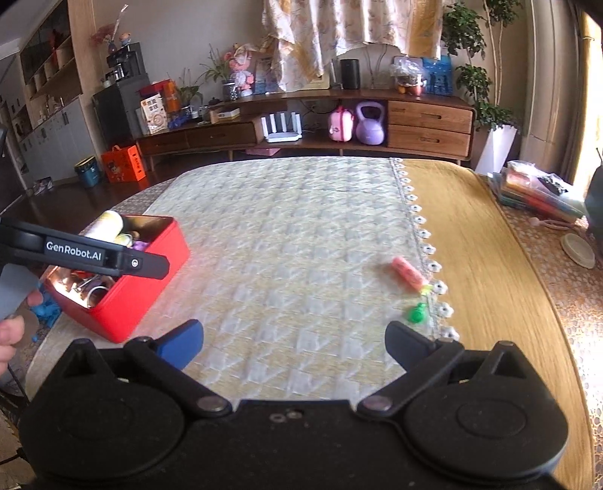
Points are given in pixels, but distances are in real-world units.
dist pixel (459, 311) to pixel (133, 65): 2861 mm.
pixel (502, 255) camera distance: 325 mm.
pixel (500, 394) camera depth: 49 mm.
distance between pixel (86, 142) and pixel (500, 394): 3338 mm.
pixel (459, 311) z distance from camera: 271 mm.
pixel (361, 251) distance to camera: 367 mm.
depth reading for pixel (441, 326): 260 mm.
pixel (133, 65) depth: 1769 mm.
